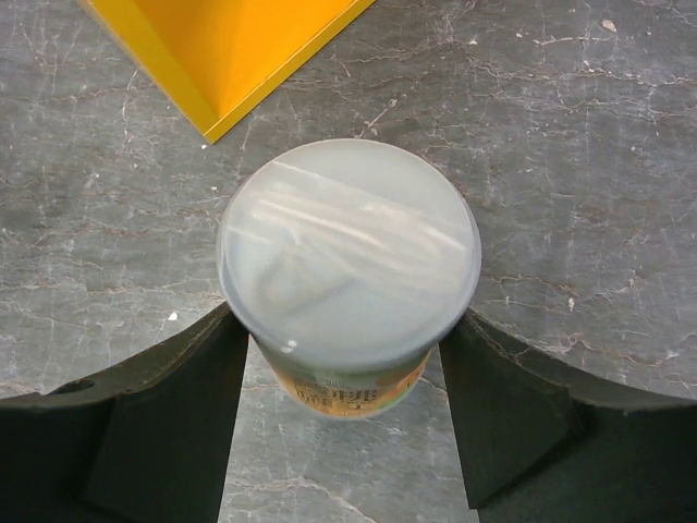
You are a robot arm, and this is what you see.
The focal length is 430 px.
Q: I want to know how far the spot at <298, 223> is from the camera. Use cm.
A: About 11.9 centimeters.
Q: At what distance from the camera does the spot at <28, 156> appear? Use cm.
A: Looks like 24.7 centimeters.
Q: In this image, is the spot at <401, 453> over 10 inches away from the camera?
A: No
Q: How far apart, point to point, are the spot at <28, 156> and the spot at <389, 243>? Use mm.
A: I'd say 245 millimeters.
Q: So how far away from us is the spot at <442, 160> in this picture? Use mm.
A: Somewhere near 232 millimeters.
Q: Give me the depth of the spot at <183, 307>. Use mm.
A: Close to 227 millimeters.
